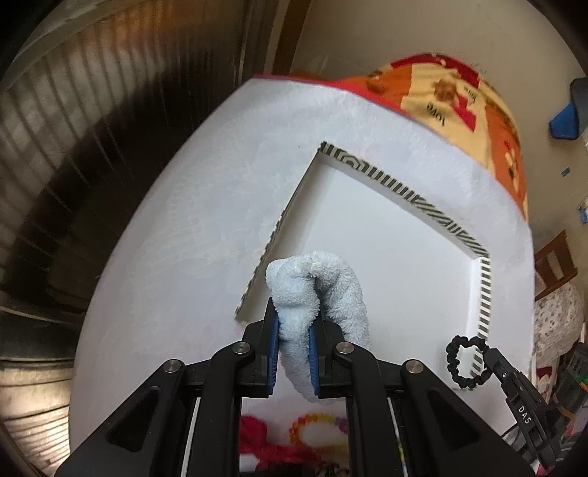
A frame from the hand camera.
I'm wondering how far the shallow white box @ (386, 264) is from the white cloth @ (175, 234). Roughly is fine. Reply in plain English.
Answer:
~0.24 m
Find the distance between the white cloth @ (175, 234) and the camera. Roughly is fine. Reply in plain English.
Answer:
The camera is 0.21 m from the white cloth @ (175, 234).
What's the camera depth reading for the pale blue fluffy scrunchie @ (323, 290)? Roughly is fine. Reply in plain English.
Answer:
0.10 m from the camera.
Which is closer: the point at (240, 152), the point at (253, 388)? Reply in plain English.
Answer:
The point at (253, 388), by the look of it.
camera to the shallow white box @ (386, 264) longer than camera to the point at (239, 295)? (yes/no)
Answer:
Yes
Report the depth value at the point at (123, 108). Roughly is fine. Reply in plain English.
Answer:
Approximately 0.19 m.
